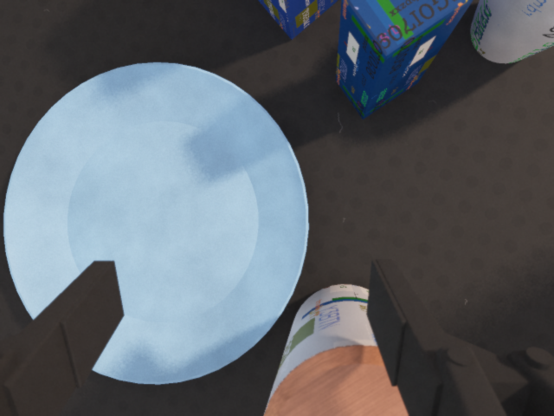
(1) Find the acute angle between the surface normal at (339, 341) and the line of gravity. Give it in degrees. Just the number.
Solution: 90
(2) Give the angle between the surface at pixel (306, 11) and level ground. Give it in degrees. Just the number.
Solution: 90
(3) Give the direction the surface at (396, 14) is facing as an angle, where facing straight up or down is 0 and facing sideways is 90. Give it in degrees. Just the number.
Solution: 0
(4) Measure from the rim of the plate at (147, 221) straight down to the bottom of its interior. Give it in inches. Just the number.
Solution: 0.7
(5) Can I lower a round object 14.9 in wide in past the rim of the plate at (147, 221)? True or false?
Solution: False.
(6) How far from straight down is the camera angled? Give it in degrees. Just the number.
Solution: 8
